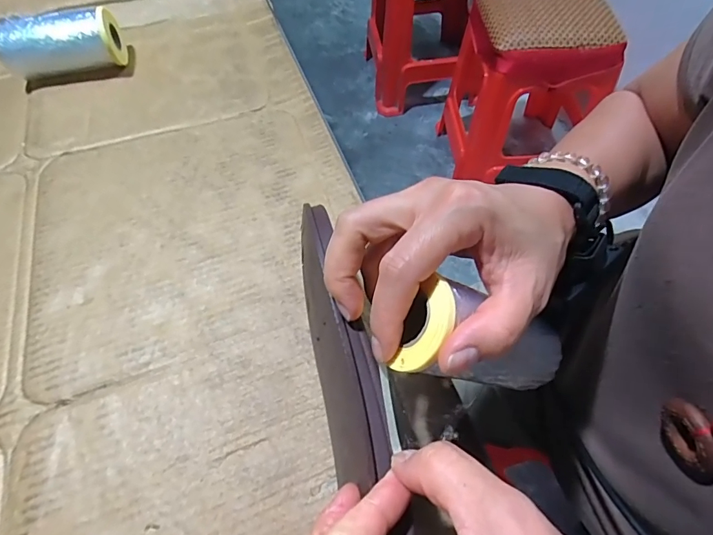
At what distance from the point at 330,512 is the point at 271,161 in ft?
0.978

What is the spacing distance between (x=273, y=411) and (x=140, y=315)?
124 mm

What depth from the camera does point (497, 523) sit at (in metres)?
0.155

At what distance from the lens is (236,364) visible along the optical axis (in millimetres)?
316

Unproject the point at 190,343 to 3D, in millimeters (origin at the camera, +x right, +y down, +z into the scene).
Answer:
(-117, 52, 325)

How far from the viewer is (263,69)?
476mm

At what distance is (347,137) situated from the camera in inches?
56.43

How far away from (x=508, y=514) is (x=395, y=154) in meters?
1.299

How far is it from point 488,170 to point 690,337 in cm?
100.2

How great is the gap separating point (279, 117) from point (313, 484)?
328 millimetres

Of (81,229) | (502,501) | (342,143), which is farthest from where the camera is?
(342,143)

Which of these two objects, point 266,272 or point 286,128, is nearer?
point 266,272

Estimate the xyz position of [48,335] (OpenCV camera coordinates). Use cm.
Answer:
(-21.8, 4.6, 33.0)

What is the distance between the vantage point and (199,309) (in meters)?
0.336

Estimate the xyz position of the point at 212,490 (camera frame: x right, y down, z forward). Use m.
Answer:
(-0.085, 0.131, 0.282)

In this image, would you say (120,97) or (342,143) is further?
(342,143)

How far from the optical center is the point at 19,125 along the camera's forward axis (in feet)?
1.448

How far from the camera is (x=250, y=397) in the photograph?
0.306m

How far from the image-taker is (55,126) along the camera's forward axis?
43.5 centimetres

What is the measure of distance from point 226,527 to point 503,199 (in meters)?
0.242

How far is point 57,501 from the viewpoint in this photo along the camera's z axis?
28.3 centimetres

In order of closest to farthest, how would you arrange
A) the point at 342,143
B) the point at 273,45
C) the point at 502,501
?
the point at 502,501 < the point at 273,45 < the point at 342,143

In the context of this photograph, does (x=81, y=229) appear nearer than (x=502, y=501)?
No
